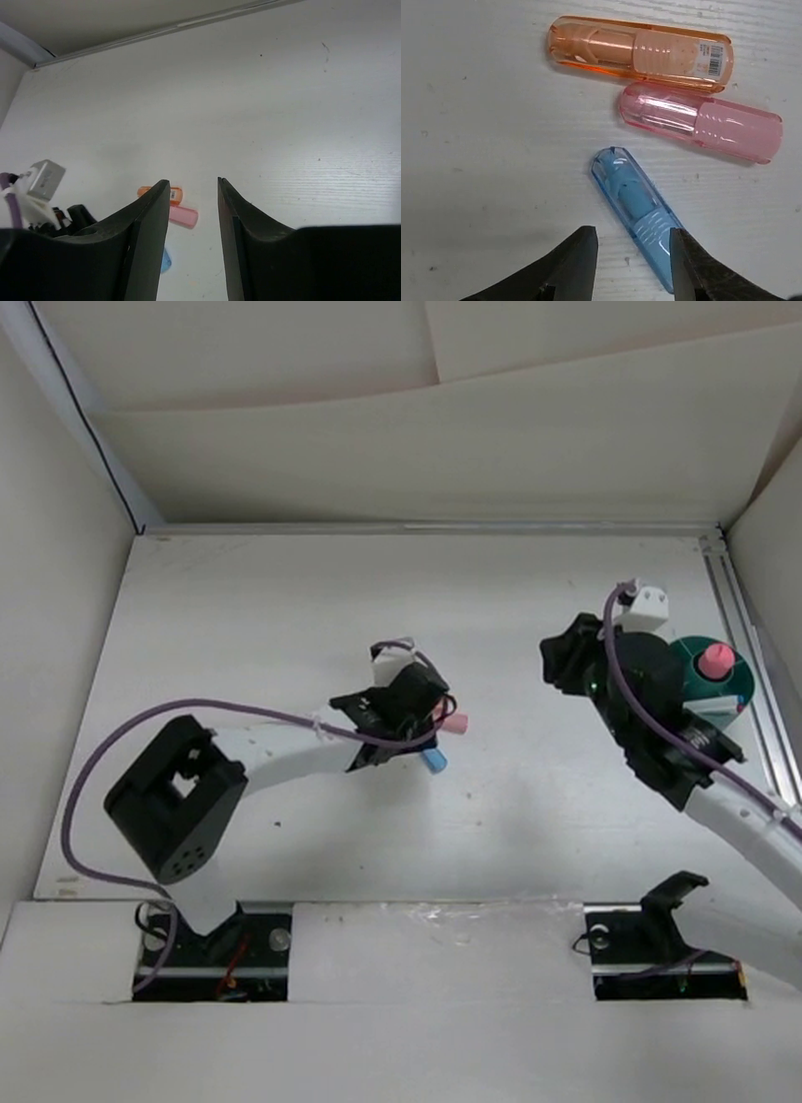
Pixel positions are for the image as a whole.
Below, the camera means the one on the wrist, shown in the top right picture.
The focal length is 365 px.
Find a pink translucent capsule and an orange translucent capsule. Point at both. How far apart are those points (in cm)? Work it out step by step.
Pink translucent capsule: at (700, 122), depth ≈ 17.4 cm
Orange translucent capsule: at (639, 53), depth ≈ 16.0 cm
Difference across the image ≈ 4.0 cm
Depth difference = 17.4 − 16.0 = 1.4 cm
Straight-line distance = √(difference across the image² + depth difference²) = √(4.0² + 1.4²) = 4.2 cm
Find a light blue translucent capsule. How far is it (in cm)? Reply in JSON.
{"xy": [636, 210], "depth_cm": 17.6}
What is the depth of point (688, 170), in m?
0.19
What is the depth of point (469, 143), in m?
0.16
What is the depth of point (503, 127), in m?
0.16
